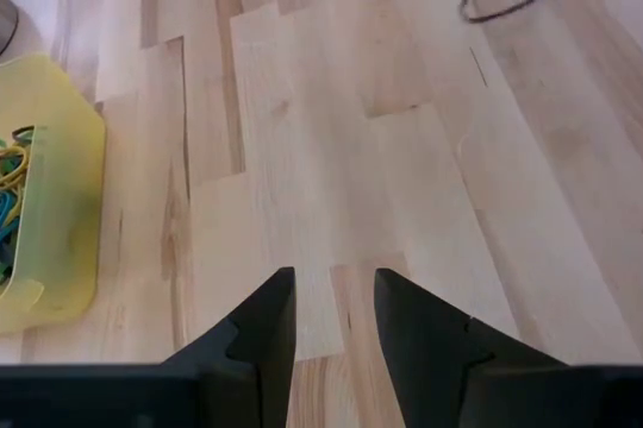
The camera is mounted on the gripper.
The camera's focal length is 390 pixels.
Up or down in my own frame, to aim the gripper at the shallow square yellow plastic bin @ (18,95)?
up

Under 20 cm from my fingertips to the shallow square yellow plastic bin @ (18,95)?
no

